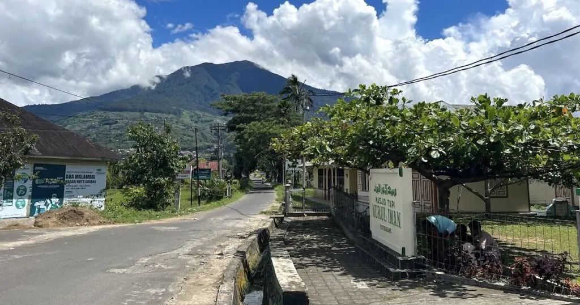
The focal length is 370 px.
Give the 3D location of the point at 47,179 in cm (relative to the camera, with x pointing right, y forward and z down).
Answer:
(-1096, 1689, 124)

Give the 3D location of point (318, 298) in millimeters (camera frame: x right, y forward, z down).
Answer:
(405, 5383, 2105)

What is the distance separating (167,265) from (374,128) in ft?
17.7

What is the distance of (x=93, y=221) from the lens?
15922mm

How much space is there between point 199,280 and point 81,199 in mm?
14220

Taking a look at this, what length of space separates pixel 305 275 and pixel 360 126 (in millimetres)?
3082

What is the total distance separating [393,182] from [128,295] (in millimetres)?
4945

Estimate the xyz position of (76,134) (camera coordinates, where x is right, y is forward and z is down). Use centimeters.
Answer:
(-1167, 2036, -97)

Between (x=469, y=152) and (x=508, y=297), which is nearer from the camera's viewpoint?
(x=508, y=297)

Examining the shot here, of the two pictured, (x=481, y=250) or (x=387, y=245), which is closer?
(x=481, y=250)

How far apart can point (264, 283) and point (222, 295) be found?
7.38 feet

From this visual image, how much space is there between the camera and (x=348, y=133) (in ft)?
26.0

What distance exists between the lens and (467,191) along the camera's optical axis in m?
18.2

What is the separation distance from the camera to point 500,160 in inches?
293

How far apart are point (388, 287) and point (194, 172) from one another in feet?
106

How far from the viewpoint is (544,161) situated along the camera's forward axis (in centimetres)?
861

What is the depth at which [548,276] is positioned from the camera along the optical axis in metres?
4.95

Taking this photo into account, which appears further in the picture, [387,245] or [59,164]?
[59,164]

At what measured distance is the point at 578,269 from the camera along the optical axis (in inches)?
238

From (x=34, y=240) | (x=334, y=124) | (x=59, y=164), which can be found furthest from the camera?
(x=59, y=164)

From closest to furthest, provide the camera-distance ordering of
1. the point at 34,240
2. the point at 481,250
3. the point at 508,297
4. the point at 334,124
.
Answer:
the point at 508,297
the point at 481,250
the point at 334,124
the point at 34,240

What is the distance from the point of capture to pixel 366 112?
7855mm

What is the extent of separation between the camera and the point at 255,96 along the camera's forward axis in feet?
166
